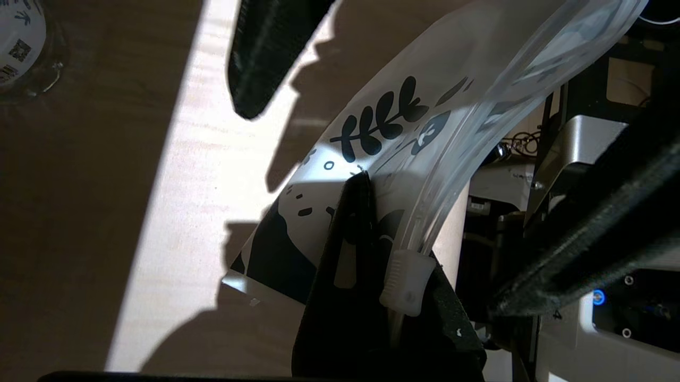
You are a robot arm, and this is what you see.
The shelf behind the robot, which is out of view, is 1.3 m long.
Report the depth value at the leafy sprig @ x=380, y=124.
Roughly 0.139m.
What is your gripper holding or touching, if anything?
A printed plastic zip bag
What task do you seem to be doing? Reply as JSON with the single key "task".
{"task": "handling a zip bag, perhaps opening or closing it with its slider"}
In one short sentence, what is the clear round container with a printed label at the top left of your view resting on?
The clear container is resting on the wooden tabletop.
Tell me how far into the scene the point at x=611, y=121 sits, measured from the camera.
Its depth is about 0.363m.
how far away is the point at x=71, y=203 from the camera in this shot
Roughly 0.195m.
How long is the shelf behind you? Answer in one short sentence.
The shelf behind me is 1.3 m long.
